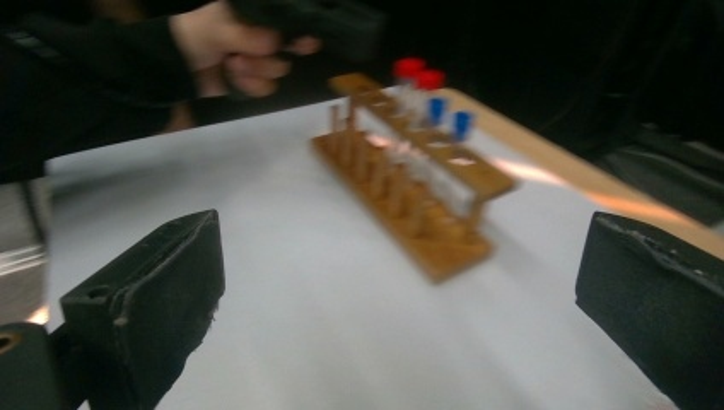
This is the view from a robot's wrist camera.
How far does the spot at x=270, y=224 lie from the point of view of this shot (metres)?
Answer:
0.355 m
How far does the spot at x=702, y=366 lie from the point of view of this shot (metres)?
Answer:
0.062 m
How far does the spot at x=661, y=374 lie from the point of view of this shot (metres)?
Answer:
0.069 m
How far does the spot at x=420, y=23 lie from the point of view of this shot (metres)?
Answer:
1.313 m
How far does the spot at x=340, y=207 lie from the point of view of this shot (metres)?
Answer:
0.378 m
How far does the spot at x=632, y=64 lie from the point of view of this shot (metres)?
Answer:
1.383 m
